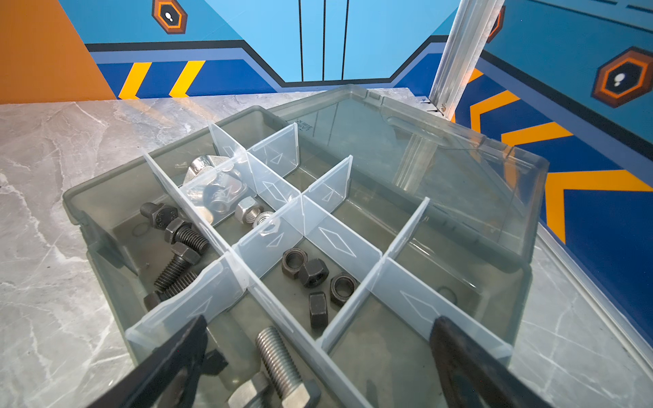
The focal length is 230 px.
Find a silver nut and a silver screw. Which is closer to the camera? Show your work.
Silver nut: at (250, 207), depth ≈ 20.8 cm
Silver screw: at (284, 374), depth ≈ 13.4 cm
Compare the depths: 13.4 < 20.8
Answer: silver screw
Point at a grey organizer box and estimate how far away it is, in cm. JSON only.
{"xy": [432, 257], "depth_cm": 20.2}
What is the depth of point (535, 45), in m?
0.289
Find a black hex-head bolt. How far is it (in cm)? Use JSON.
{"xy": [162, 213], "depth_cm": 20.6}
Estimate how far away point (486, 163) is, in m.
0.288
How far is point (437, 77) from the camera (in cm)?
43.0
